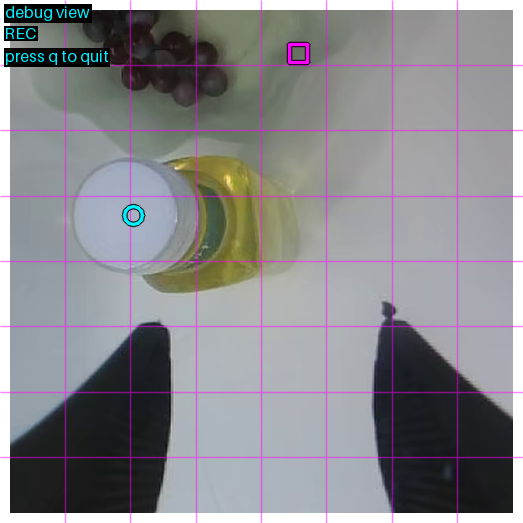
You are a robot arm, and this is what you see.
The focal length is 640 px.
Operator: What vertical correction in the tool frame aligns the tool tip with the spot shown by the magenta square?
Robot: Up by 1.6 centimeters
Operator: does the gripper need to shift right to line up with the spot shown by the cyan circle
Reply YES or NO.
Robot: NO
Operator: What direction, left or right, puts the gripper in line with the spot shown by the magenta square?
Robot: Right
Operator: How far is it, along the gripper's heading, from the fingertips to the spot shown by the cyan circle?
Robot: 9.9 centimeters
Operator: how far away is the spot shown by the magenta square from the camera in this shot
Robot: 39.8 centimeters
